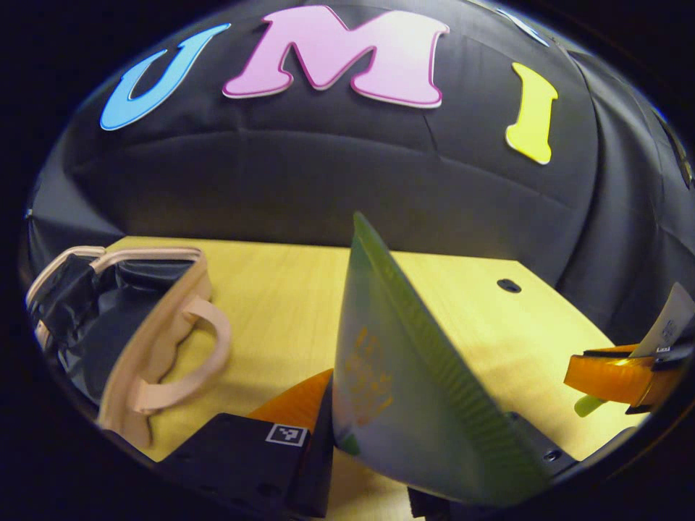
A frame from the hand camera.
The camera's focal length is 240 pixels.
**Question:** Pixel (x=551, y=337) or pixel (x=351, y=416): which one is nearer the camera?
**Answer:** Pixel (x=351, y=416)

**Question:** Please tell me the depth of pixel (x=317, y=313) as seen from the camera.
**Answer:** 11.2 in

**Question:** Pixel (x=203, y=311) is how far from the camera?
**Answer:** 7.8 in

**Question:** What distance separates pixel (x=504, y=145) from the camera?
**Answer:** 12.3 in

**Question:** Tell me the distance from the camera to pixel (x=511, y=150).
**Answer:** 12.5 in

**Question:** Depth to pixel (x=253, y=181), please.
**Answer:** 14.3 in

**Question:** Can you estimate how far pixel (x=551, y=337) is from pixel (x=511, y=150)?
**Answer:** 15.4 in

